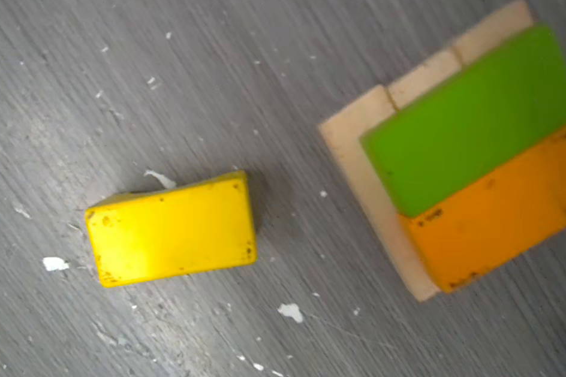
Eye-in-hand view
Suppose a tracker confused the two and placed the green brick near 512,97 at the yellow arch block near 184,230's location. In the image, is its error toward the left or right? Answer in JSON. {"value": "left"}
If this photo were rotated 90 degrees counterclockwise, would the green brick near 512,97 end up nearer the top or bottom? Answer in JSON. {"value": "top"}
